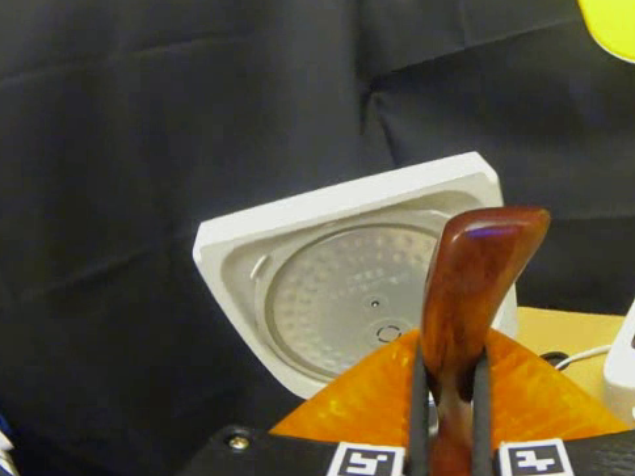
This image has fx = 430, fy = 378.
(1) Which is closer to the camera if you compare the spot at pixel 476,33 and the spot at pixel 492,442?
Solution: the spot at pixel 492,442
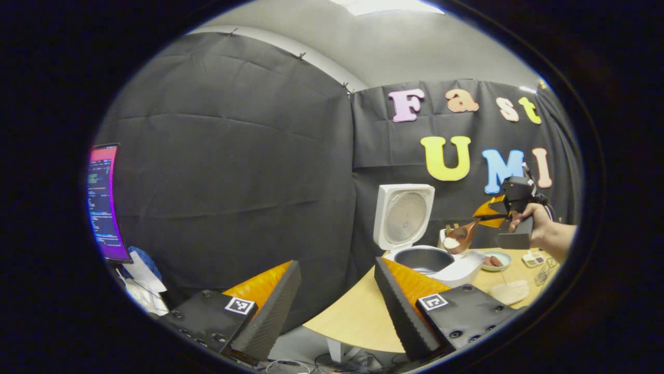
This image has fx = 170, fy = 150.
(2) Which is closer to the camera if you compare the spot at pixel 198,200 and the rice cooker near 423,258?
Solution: the spot at pixel 198,200
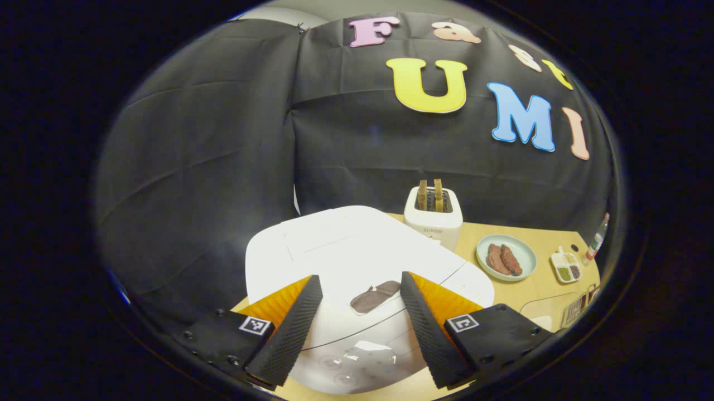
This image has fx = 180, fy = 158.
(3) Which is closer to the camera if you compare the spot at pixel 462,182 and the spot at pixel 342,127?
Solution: the spot at pixel 462,182
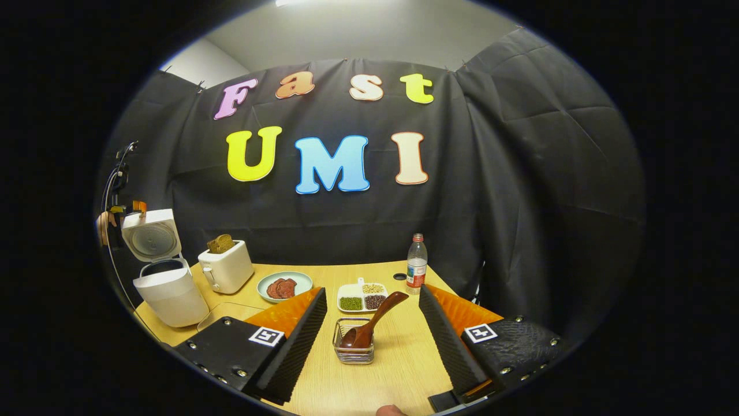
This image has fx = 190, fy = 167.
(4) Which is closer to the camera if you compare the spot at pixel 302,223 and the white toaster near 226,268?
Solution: the white toaster near 226,268
